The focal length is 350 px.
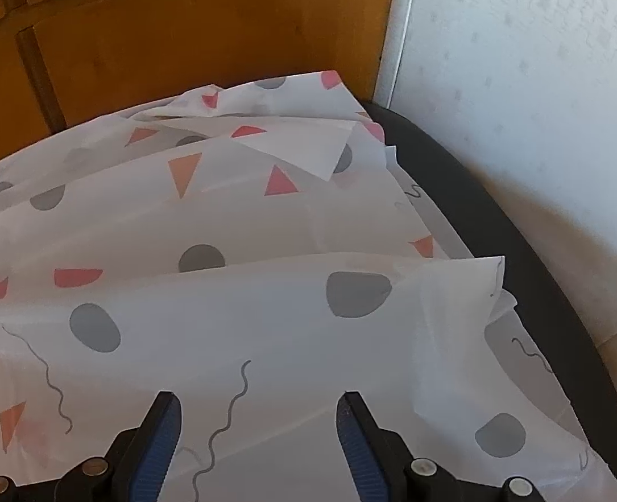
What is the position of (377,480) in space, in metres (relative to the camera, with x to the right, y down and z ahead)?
(0.019, 0.054, 0.071)

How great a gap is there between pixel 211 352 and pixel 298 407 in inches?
2.06

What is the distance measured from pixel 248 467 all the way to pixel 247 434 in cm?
1.7

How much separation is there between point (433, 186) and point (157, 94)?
0.28 metres

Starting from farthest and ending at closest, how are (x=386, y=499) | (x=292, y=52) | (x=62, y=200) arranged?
(x=292, y=52), (x=62, y=200), (x=386, y=499)

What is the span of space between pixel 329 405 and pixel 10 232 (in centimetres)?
24.9

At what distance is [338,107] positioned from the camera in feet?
0.90

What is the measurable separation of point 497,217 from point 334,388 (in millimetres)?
239

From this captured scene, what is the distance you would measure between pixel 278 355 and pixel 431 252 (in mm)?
148

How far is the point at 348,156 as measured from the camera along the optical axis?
0.28 meters

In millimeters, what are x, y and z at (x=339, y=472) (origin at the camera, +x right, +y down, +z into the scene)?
(19, 108, 148)

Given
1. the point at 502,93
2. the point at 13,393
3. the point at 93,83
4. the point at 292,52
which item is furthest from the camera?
the point at 292,52

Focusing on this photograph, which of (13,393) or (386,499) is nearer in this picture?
(386,499)

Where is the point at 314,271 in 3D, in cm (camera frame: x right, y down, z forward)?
(0.3, 0.9, 15.9)

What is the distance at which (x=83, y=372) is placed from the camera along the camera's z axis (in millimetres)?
158

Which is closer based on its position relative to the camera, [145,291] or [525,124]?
[145,291]

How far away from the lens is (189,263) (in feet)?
0.71

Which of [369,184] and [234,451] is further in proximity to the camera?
[369,184]

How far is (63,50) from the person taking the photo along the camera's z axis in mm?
220

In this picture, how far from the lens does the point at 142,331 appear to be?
0.15 m

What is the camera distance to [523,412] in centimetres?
15.0

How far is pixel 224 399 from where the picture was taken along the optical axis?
0.16 meters

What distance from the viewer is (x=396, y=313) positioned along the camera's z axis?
15.9 centimetres
